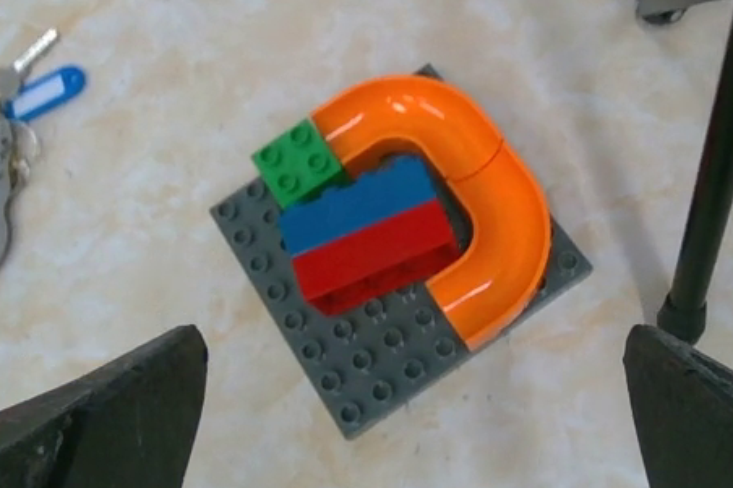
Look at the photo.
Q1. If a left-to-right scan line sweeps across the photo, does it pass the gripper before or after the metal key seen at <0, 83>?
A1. after

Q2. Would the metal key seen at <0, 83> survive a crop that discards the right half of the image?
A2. yes

